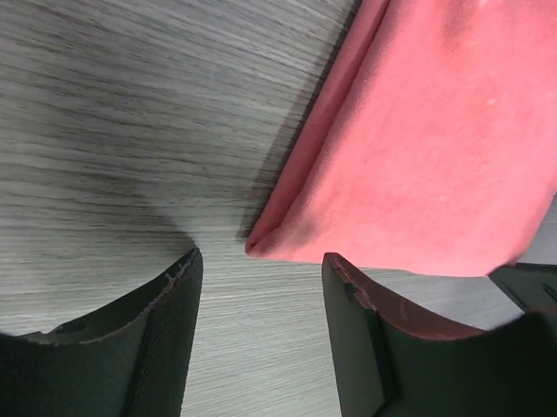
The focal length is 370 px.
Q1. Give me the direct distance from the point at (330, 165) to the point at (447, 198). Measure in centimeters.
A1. 9.3 cm.

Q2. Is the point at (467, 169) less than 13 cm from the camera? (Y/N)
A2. N.

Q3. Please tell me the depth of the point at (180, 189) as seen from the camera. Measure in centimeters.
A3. 13.1 cm.

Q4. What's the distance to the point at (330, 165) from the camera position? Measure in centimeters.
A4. 15.0 cm.

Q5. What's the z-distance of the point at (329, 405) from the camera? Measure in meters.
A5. 0.306 m.

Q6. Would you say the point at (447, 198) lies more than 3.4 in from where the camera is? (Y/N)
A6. Y.

